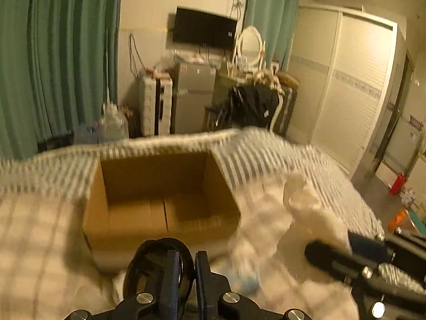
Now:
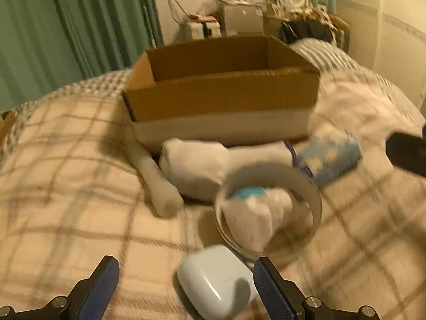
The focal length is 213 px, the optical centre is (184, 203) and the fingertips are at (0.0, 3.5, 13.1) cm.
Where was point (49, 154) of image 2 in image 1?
[24, 264]
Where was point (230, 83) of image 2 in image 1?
[166, 237]
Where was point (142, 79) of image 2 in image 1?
[98, 208]
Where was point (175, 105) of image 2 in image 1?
[123, 247]
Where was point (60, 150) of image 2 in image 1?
[33, 262]
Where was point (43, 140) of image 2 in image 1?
[15, 245]
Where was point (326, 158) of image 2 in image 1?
[232, 289]
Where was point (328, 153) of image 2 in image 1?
[234, 284]
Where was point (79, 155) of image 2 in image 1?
[50, 271]
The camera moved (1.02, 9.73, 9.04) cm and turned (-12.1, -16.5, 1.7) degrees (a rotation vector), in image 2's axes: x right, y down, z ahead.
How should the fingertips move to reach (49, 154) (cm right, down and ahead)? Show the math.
In image 1: (24, 264)
Lens distortion: too large to triangulate
Estimated depth ≈ 21.2 cm
Right of the camera ≈ -16.2 cm
Down from the camera ≈ -5.9 cm
Offset = (right, down, depth) - fingertips = (-16.2, -5.9, 21.2) - (0.0, 3.5, 13.1) = (-16.2, -9.4, 8.1) cm
Would the fingertips close on that exact spot? no
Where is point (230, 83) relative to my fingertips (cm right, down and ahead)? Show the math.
In image 1: (166, 237)
Lens distortion: too large to triangulate
Estimated depth ≈ 17.8 cm
Right of the camera ≈ 4.4 cm
Down from the camera ≈ -11.5 cm
Offset = (right, down, depth) - fingertips = (4.4, -11.5, 17.8) - (0.0, 3.5, 13.1) = (4.4, -15.0, 4.7) cm
Would the fingertips close on that exact spot? no
